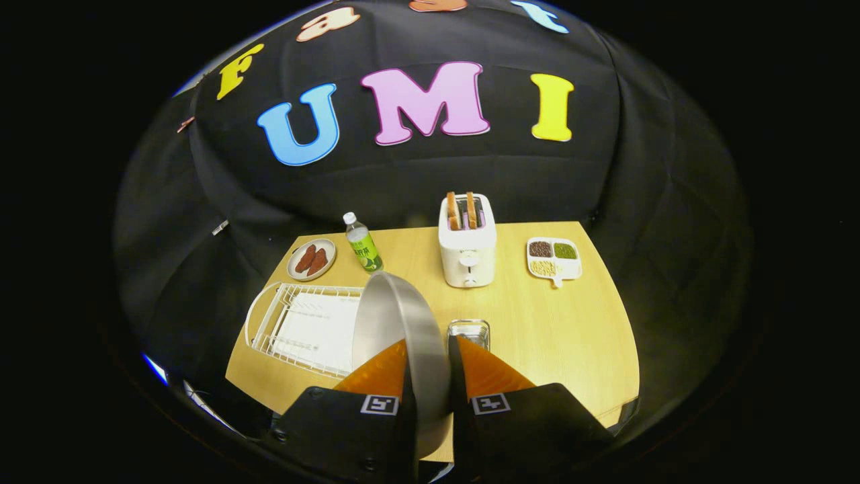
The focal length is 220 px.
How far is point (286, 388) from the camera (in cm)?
33.0
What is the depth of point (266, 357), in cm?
39.5
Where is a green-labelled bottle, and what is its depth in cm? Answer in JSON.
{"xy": [363, 243], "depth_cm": 50.9}
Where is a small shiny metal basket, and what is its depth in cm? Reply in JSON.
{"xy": [469, 331], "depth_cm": 37.9}
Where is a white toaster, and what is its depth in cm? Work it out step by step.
Pixel: (467, 249)
Edge pixels: (439, 242), (496, 238)
Size in pixels = √((496 − 439)² + (242 − 238)²) = 57 px
Actual size ≈ 11.0 cm
Depth = focal length × actual size ÷ size in pixels = 220 × 11.0 ÷ 57 = 42.5 cm
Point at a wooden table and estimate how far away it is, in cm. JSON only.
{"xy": [564, 329], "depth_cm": 38.3}
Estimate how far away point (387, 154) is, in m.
0.599
